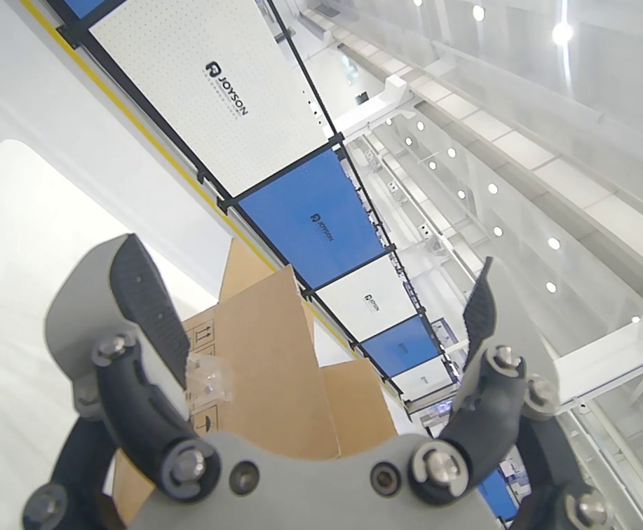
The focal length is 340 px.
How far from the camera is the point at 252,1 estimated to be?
1889 millimetres

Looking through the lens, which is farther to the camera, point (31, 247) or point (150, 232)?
point (150, 232)

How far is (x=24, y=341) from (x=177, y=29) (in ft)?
7.34

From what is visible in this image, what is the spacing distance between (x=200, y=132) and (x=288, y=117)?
25.79 inches

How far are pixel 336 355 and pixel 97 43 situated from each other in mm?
3513

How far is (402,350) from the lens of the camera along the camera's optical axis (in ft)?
17.42

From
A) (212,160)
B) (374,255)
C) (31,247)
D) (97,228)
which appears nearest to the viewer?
(31,247)

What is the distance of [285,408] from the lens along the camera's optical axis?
0.35m

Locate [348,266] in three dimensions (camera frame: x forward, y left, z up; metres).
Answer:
(3.684, -0.296, -0.009)

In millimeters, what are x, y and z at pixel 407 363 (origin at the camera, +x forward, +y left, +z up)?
(5650, -1414, -1626)

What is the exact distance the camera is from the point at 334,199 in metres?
3.03

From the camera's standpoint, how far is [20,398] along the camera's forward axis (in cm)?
33.0

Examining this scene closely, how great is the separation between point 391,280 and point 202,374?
375.0cm

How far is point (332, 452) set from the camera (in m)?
0.30

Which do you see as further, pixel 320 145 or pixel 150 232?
pixel 320 145

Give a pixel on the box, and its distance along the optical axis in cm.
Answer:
[272, 363], 38.1 cm

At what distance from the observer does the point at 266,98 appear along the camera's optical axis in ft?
7.54

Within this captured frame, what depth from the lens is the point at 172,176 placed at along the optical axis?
2197 mm
